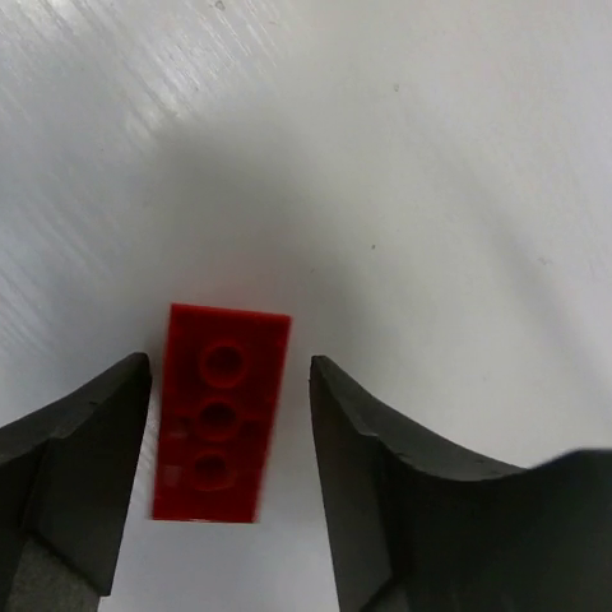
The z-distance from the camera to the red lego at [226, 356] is 13.4 cm.
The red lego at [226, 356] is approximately 3.1 cm in width.
